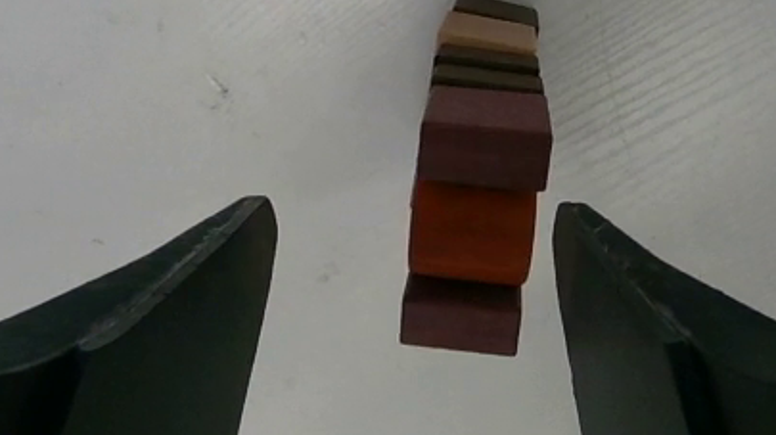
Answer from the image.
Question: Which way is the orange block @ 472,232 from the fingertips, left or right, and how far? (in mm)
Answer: Right 13mm

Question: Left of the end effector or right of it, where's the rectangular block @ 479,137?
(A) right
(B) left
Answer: (A)

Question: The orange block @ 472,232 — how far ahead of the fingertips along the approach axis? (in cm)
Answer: 1.3cm

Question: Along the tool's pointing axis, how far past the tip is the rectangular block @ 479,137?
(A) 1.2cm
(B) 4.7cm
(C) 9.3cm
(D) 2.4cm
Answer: (D)

